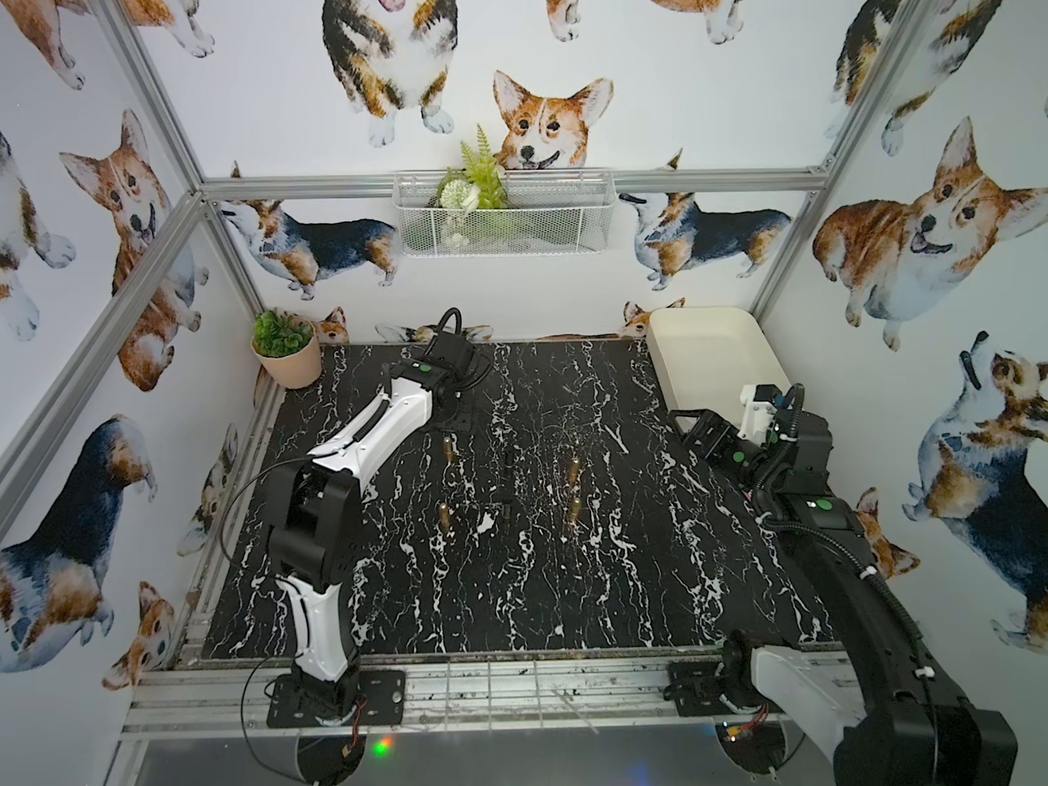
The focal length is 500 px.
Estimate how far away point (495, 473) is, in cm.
100.7
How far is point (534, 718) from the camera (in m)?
0.74
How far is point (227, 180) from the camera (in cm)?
92.9
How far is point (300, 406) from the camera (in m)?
1.12
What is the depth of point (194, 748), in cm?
74.1
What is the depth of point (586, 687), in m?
0.77
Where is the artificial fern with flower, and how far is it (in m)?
(479, 185), 0.831 m
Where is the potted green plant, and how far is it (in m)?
(286, 343), 1.050 m
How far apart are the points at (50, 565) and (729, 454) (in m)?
0.90
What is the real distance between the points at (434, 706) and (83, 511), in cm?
56.8
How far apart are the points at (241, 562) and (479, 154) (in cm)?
82.0
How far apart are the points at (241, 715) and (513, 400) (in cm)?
72.5
